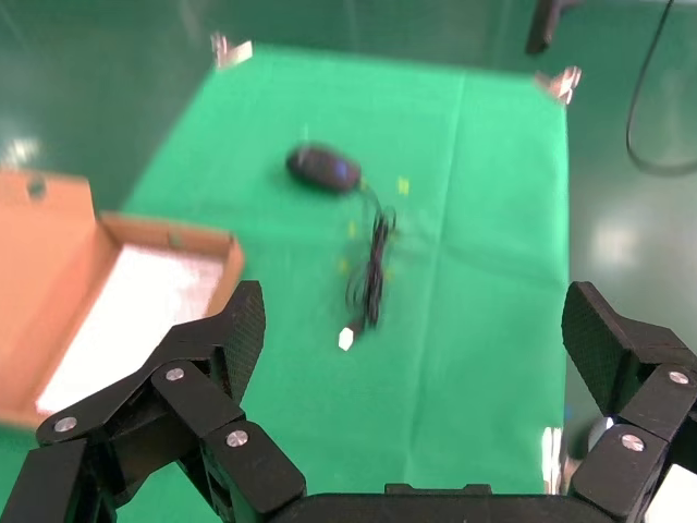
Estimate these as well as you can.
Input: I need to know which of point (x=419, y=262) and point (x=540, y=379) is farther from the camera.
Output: Point (x=419, y=262), I'd say.
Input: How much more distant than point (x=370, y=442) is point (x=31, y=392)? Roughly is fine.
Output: About 80 mm.
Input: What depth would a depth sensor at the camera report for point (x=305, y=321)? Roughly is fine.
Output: 498 mm from the camera.
